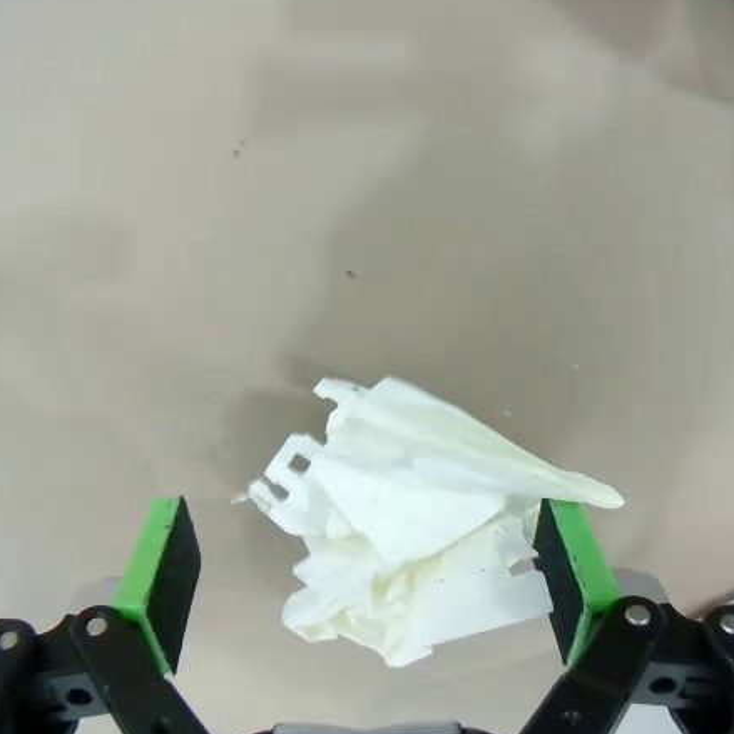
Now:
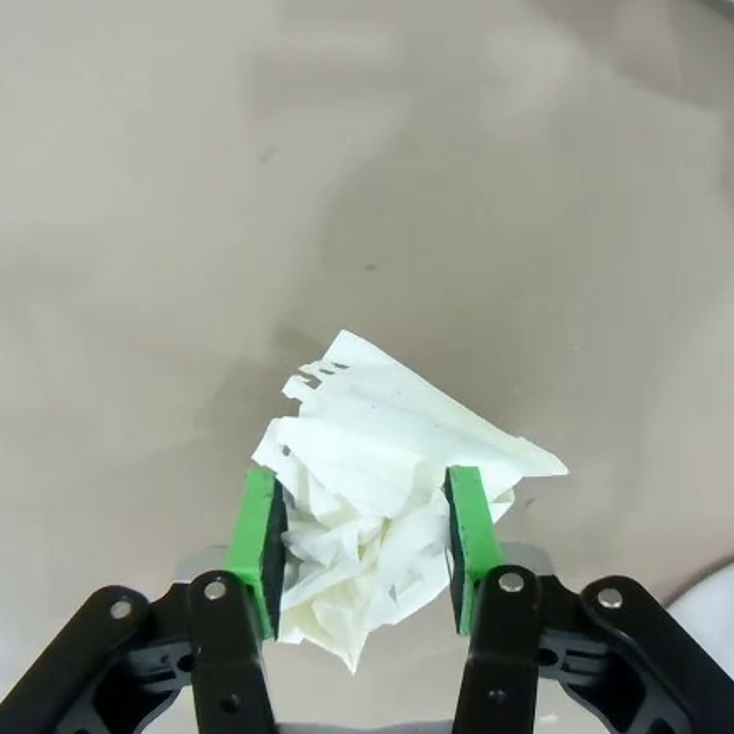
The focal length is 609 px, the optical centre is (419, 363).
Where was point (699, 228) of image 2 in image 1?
[719, 238]
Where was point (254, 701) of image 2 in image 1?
on the gripper
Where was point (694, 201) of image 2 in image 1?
[714, 209]
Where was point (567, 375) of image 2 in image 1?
[570, 399]
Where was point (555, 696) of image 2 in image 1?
hidden
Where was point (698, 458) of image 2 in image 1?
[710, 489]
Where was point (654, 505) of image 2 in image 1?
[662, 538]
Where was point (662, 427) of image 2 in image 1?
[674, 455]
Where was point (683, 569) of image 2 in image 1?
[690, 604]
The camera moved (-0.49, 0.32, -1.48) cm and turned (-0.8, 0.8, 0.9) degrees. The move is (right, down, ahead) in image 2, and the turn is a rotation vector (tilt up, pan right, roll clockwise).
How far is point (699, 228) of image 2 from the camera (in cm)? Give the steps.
In image 1: (719, 238)
Lens distortion: too large to triangulate
Estimated depth ≈ 14.5 cm
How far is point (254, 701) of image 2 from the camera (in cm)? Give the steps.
In image 1: it moves with the camera, so can't triangulate
Estimated depth ≈ 7.6 cm
